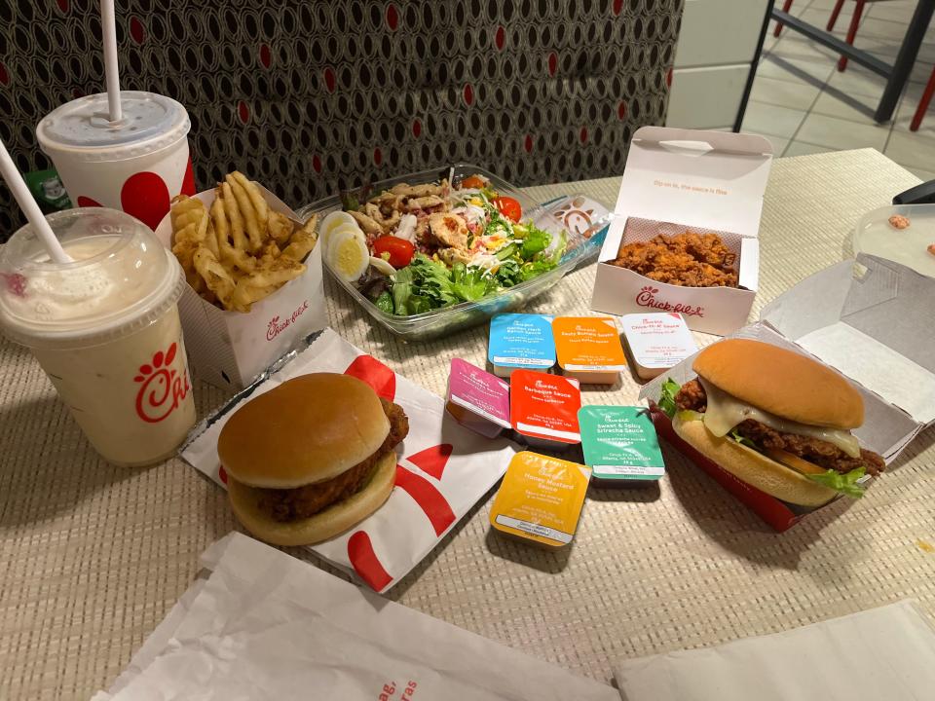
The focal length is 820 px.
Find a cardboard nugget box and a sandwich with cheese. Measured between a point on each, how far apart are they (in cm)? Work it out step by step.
Cardboard nugget box: pixel (679, 206), depth ≈ 64.5 cm
Sandwich with cheese: pixel (773, 421), depth ≈ 46.9 cm
Gap across the image ≈ 15.4 cm
Depth gap = 64.5 - 46.9 = 17.6 cm
Straight-line distance = √(gap across the image² + depth gap²) = √(15.4² + 17.6²) = 23.4 cm
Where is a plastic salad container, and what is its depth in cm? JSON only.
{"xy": [496, 301], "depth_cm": 57.6}
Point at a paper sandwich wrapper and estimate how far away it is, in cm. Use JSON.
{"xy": [421, 466], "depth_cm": 48.6}
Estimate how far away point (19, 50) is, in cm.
59.0
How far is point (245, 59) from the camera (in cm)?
64.1
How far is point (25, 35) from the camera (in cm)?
58.7
